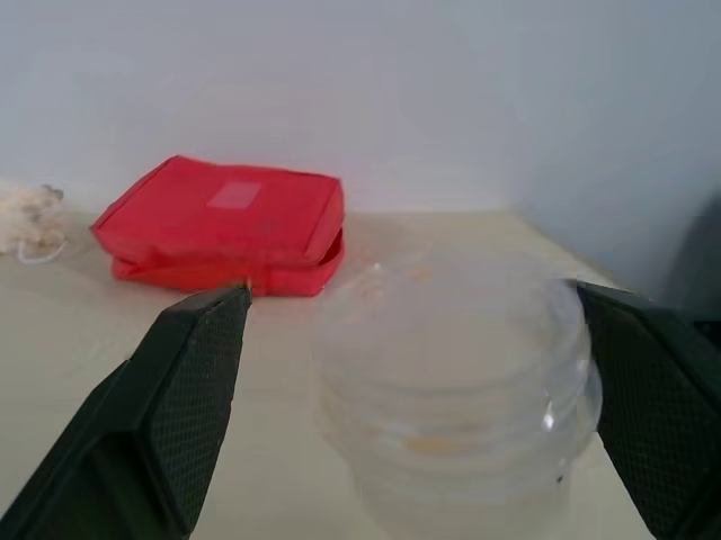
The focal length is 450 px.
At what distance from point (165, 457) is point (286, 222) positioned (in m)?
0.400

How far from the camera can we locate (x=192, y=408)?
2.67 inches

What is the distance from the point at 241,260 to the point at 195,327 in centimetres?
36.4

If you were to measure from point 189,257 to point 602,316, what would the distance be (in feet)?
1.313

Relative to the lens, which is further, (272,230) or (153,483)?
(272,230)

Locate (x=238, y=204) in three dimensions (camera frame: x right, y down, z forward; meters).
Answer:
(-0.127, -0.071, 0.472)

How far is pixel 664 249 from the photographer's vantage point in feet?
2.722

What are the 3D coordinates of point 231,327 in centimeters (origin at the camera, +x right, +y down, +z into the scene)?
(-2.5, 1.1, 8.8)

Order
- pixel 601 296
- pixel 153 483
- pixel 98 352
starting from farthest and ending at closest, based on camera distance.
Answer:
1. pixel 98 352
2. pixel 601 296
3. pixel 153 483

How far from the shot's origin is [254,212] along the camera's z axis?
0.460 m

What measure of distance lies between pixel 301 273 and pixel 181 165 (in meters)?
0.230

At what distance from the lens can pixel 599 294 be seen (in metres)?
0.085

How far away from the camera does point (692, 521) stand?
0.064m

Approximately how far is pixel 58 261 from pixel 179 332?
1.708ft

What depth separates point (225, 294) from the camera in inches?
3.51

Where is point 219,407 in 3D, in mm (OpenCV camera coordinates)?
(-25, 25, 78)

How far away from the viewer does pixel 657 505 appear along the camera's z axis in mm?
68

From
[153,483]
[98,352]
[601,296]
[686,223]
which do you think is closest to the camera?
[153,483]

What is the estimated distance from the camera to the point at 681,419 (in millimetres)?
64

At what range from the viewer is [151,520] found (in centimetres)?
6.2

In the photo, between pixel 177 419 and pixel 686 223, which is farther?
pixel 686 223
